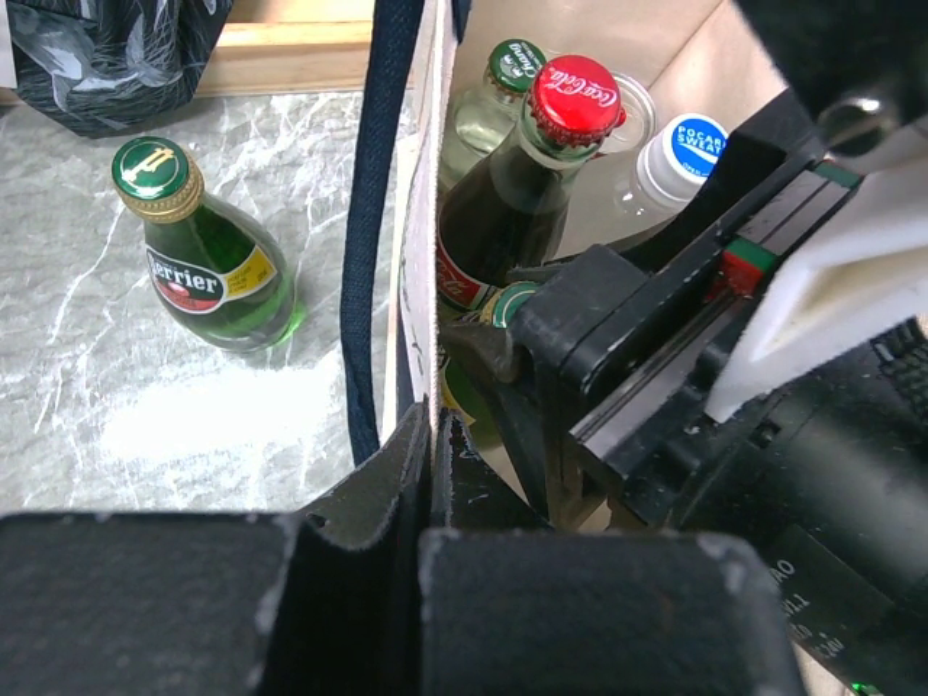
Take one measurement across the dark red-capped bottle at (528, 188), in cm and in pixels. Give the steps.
True size ≈ 3.8 cm
Opposite edges: (487, 158), (565, 216)
Apparent size = √((565 - 487)² + (216 - 158)²) = 97 px
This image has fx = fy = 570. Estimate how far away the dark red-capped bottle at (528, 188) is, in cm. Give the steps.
Distance = focal length · true size / apparent size = 570 · 3.8 / 97 = 22.3 cm
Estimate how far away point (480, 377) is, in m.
0.171
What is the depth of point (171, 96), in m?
0.354
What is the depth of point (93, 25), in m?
0.337
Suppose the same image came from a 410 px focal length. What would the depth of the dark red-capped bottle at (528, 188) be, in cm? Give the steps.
Distance = focal length · true size / apparent size = 410 · 3.8 / 97 = 16.1 cm
